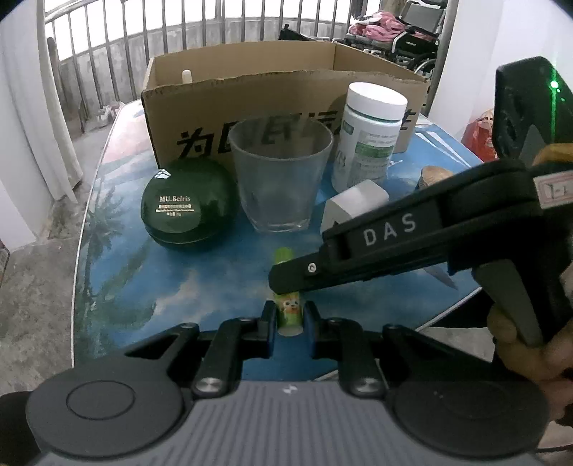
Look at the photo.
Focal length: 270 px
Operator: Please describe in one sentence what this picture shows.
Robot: A black gripper reaches over a blue tabletop holding several containers and a cardboard box, while a person's hand holds a black device at the right.
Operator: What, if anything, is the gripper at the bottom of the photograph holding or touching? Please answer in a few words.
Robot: A small green and white tube
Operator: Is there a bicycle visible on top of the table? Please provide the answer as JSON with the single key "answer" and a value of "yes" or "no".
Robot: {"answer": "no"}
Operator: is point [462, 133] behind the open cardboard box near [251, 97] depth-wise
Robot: yes
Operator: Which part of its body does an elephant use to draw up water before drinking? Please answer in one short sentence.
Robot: An elephant uses its trunk to draw up water.
